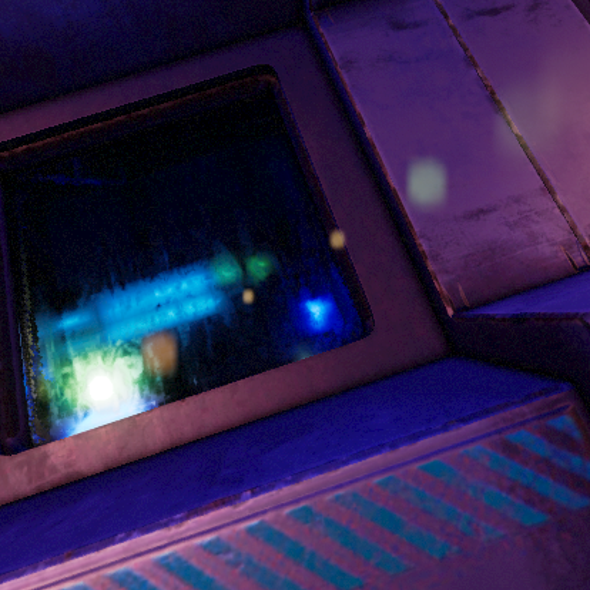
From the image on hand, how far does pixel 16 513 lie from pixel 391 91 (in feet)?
5.34

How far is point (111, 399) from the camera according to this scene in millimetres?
1550

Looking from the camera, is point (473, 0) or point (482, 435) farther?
point (473, 0)

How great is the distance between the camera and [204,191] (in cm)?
177

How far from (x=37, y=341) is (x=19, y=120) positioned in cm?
85

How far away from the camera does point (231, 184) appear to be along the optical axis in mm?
1769

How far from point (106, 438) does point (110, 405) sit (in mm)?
221

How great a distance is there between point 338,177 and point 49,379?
1221mm

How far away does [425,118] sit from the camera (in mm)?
1462

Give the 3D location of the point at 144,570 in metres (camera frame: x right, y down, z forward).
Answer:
(-0.24, 0.44, 0.76)

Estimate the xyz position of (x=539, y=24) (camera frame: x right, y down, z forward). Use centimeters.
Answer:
(85, -94, 155)

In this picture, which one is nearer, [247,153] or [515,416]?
[515,416]

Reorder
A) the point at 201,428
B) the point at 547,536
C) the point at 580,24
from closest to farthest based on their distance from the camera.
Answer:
1. the point at 547,536
2. the point at 201,428
3. the point at 580,24

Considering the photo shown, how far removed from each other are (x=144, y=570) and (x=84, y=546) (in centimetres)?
11

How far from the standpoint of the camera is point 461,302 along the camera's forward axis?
1281mm

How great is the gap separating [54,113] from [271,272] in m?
1.04

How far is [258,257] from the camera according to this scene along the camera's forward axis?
1.67m

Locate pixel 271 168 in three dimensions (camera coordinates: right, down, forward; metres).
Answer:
(-0.09, -0.50, 1.78)

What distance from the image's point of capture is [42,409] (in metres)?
1.55

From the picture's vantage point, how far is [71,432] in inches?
60.1

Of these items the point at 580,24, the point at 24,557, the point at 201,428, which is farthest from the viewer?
the point at 580,24

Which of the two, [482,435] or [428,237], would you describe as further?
[428,237]

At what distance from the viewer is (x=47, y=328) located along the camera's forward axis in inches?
64.4
